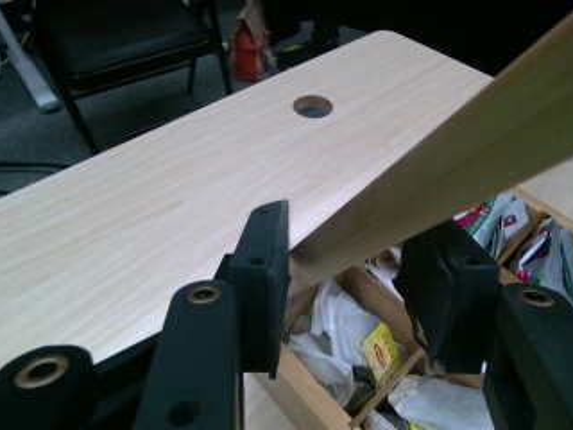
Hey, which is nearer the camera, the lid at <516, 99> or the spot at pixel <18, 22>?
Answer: The lid at <516, 99>
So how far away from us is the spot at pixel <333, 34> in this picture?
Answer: 163.5cm
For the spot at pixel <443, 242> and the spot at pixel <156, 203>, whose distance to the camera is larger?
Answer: The spot at pixel <156, 203>
